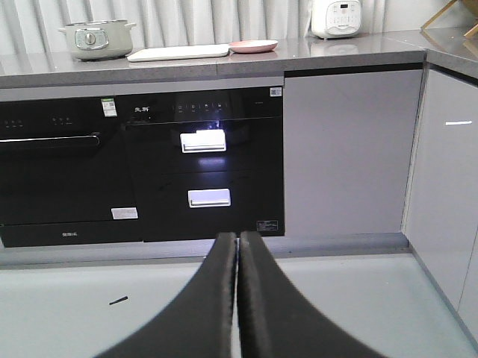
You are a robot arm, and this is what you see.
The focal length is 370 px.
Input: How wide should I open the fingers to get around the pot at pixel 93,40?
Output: approximately 13 cm
